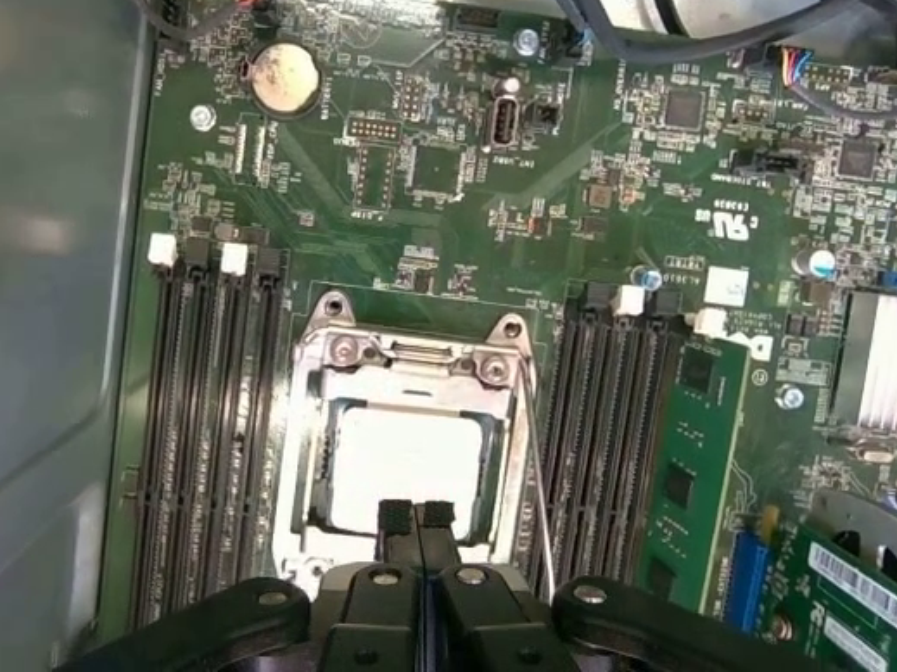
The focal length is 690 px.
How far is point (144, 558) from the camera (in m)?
0.213
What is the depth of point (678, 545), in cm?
19.8
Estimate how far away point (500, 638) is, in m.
0.091
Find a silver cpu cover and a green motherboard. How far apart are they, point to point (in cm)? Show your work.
Silver cpu cover: at (412, 417), depth: about 20.7 cm
Green motherboard: at (427, 163), depth: about 21.0 cm
Gap in the image plane: about 7.7 cm
Depth gap = 21.0 - 20.7 = 0.3 cm
Total distance = sqrt(gap in the image plane^2 + depth gap^2) = sqrt(7.7^2 + 0.3^2) = 7.7 cm
